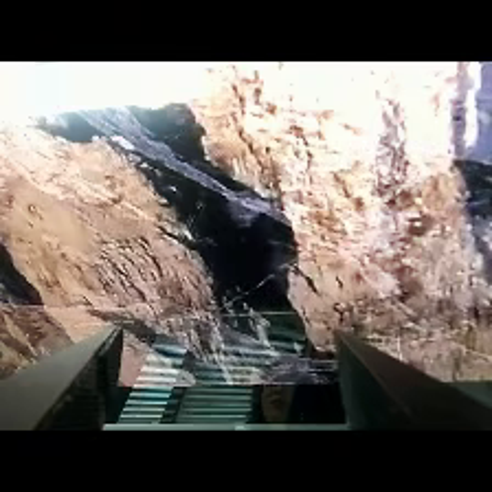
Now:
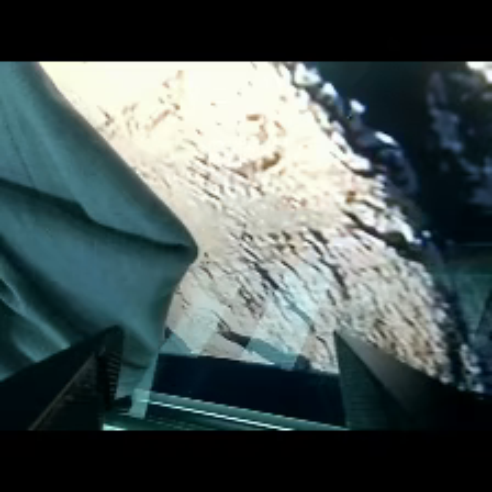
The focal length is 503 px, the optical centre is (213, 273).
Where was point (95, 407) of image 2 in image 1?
on the gripper
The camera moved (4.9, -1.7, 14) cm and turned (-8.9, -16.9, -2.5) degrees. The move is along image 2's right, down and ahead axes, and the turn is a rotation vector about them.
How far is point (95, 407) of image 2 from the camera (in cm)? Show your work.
Match in image 1: it moves with the camera, so can't triangulate
Depth by eye ≈ 14.5 cm
